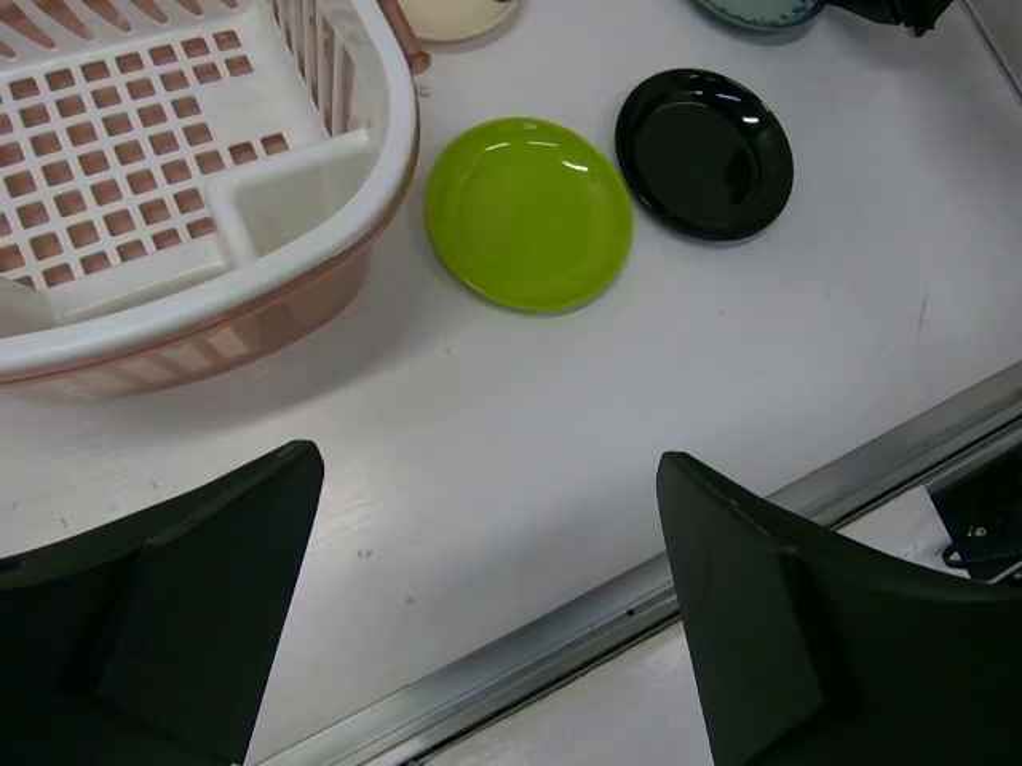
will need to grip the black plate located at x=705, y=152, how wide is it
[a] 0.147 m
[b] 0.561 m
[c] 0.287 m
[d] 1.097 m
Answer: [a]
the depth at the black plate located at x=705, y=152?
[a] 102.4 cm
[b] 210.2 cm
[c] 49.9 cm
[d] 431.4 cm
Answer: [c]
